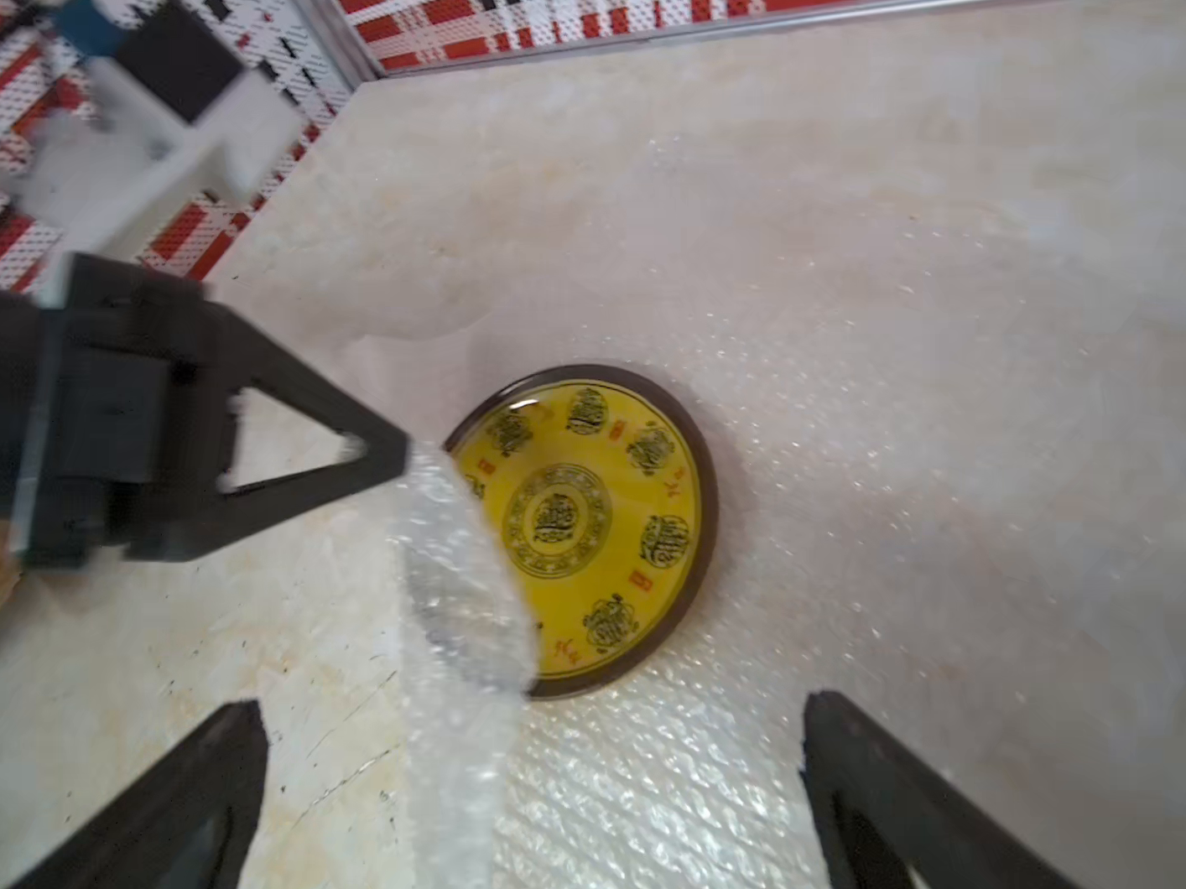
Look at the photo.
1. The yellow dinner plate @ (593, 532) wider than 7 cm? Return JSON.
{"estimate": true}
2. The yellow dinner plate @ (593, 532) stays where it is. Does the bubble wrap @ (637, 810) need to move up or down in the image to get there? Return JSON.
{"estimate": "up"}
